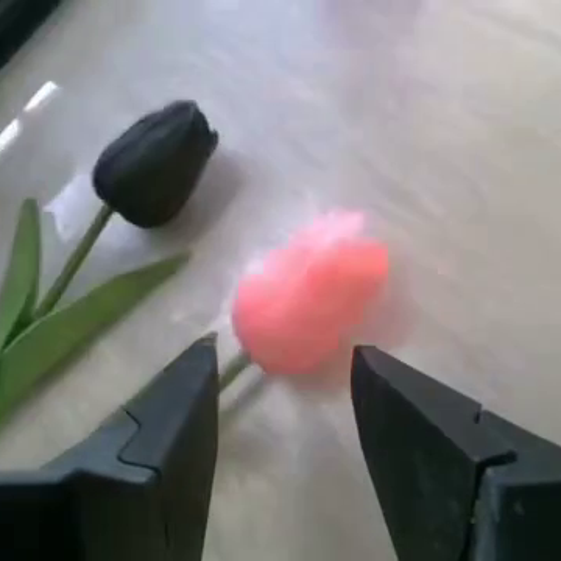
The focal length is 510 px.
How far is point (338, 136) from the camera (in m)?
0.17
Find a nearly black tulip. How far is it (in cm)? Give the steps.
Location: (155, 164)
Endpoints: (113, 209), (204, 118)
Size in the image = sqrt((204 - 113)^2 + (209 - 118)^2) = 129 px
Real size: about 4.2 cm
Depth = focal length * real size / size in the image = 510 * 4.2 / 129 = 16.6 cm
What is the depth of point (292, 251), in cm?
14.0
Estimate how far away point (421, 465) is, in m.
0.07
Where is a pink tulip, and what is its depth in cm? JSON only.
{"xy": [309, 292], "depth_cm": 13.5}
